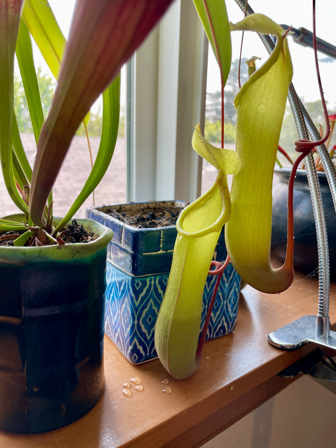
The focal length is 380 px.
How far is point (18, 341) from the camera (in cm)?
22.3
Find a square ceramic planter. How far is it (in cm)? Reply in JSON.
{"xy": [151, 281], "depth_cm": 29.7}
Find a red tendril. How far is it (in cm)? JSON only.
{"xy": [211, 305], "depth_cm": 27.8}
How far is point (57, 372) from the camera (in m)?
0.230
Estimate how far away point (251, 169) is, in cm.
23.1
